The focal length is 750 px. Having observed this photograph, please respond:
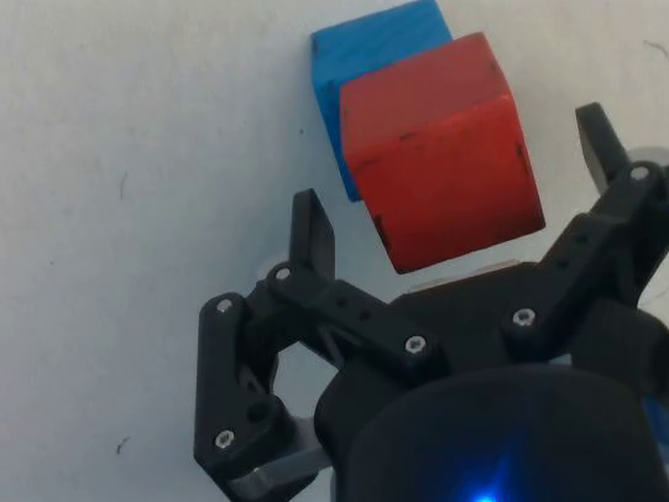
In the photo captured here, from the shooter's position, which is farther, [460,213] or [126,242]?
[126,242]

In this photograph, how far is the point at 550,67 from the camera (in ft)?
0.996

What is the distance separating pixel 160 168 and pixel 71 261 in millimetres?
68

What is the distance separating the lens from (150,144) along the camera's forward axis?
32.1 centimetres

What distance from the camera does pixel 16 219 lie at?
342 mm

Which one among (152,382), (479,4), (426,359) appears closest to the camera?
(426,359)

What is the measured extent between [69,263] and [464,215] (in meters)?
0.220

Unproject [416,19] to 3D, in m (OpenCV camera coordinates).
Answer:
(0.029, -0.083, 0.271)

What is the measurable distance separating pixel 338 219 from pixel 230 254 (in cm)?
5.4

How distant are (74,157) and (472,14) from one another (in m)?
0.174

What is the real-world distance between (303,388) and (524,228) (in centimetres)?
23.0

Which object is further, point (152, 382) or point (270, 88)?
point (152, 382)

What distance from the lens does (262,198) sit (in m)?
0.337

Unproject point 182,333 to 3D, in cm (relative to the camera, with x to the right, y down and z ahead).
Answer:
(-7.7, 4.2, 38.4)

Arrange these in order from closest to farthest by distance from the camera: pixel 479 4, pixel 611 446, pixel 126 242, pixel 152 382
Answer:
pixel 611 446, pixel 479 4, pixel 126 242, pixel 152 382

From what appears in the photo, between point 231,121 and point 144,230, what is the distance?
70 mm

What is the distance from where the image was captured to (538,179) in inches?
13.18

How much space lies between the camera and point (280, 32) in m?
0.294

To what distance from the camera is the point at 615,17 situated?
0.292m

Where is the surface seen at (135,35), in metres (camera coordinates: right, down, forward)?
(-0.076, -0.082, 0.294)

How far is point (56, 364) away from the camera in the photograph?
0.394m

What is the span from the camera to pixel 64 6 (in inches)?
11.33

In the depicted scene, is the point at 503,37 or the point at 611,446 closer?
the point at 611,446
